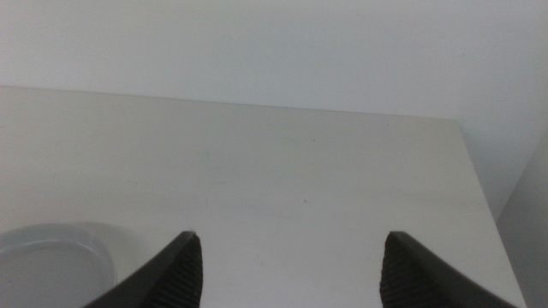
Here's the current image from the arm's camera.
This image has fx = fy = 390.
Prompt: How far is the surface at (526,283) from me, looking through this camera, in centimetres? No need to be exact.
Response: Approximately 63 centimetres

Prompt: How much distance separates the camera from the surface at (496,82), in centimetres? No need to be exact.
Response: Approximately 57 centimetres

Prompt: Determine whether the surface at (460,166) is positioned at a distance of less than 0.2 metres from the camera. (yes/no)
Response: No

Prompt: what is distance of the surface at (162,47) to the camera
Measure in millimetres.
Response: Approximately 611 millimetres

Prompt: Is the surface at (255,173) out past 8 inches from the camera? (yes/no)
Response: Yes

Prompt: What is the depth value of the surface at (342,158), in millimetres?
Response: Approximately 542 millimetres

